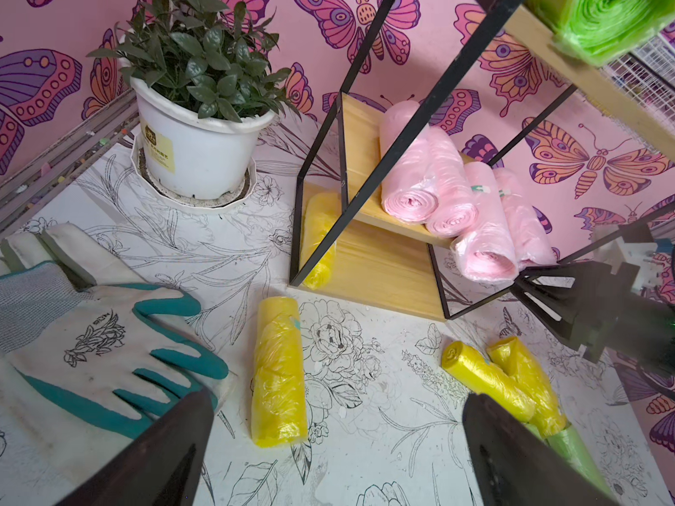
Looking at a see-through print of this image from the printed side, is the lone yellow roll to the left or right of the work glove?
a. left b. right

b

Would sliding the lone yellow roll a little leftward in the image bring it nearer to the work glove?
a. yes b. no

a

